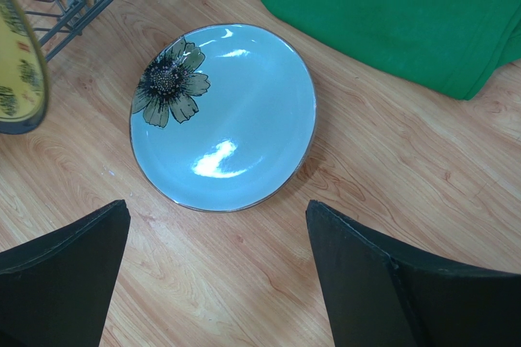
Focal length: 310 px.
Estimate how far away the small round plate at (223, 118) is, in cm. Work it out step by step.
True size: about 19.5 cm
Edge pixels: (223, 24), (223, 211)
Size in pixels = 211 - 24 = 187 px
Distance = focal length * true size / size in pixels = 310 * 19.5 / 187 = 32.3 cm
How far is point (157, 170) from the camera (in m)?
0.33
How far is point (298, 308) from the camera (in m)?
0.32
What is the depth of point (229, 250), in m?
0.34
